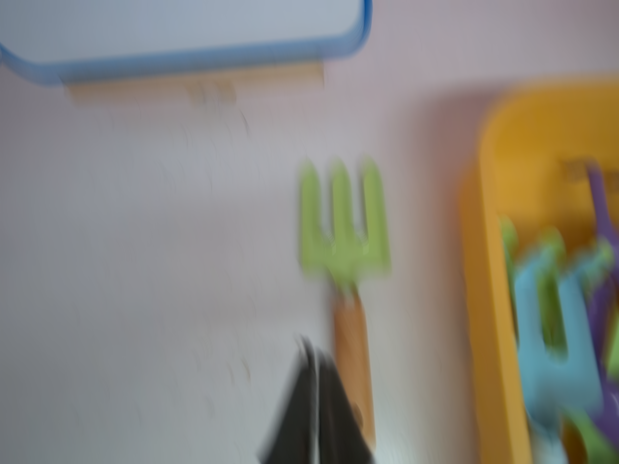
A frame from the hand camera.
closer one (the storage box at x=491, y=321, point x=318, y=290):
the storage box at x=491, y=321
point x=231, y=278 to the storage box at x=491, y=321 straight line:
17.6 centimeters
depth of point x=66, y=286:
21.9 centimeters
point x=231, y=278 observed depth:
21.0 centimeters
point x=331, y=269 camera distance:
20.3 centimeters
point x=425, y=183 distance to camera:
21.8 centimeters
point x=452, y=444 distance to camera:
17.2 centimeters
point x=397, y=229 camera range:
21.0 centimeters
